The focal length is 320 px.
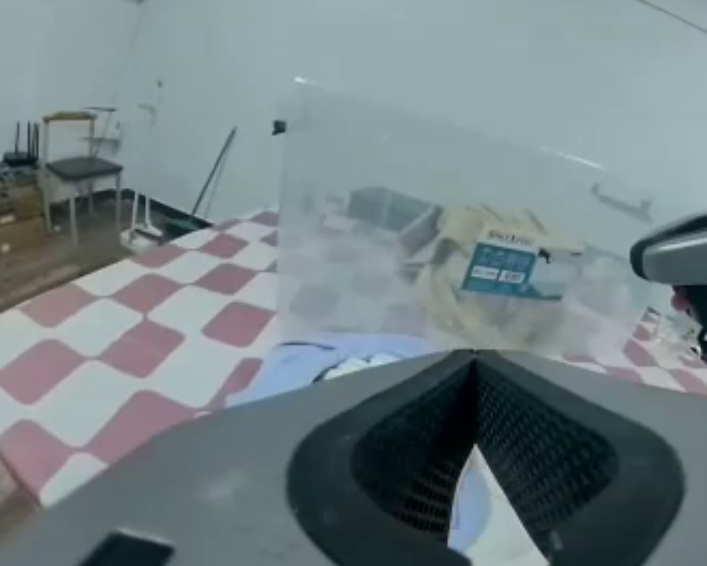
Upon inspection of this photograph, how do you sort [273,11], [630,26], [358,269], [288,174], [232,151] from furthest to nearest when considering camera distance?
1. [232,151]
2. [273,11]
3. [630,26]
4. [358,269]
5. [288,174]

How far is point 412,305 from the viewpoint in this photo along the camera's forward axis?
0.380 m

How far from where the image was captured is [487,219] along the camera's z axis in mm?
318

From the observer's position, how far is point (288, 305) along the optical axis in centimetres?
38.9

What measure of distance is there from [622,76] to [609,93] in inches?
5.29

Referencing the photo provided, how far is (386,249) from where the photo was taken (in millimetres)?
342

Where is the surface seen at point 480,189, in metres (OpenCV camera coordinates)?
(0.124, -0.091, 0.295)

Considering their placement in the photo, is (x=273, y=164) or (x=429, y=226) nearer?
(x=429, y=226)

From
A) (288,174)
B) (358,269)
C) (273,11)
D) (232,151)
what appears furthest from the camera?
(232,151)

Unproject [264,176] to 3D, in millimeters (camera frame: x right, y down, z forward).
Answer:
(-567, -621, 1985)

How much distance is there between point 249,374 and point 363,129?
0.270 m

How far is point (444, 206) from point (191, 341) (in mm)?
315

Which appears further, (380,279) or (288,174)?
(380,279)

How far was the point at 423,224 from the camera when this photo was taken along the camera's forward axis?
32.3 cm

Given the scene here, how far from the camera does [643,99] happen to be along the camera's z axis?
1076 mm

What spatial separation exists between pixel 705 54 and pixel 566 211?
2.121 metres

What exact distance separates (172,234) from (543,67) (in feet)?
7.942

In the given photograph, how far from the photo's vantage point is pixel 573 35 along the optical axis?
42.54 inches

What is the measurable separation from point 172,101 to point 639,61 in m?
2.964

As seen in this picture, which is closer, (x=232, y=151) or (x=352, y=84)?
(x=352, y=84)

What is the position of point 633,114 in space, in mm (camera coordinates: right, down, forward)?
(1475, -862, 1136)

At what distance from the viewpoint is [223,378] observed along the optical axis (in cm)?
34.8

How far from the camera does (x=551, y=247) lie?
13.26 inches
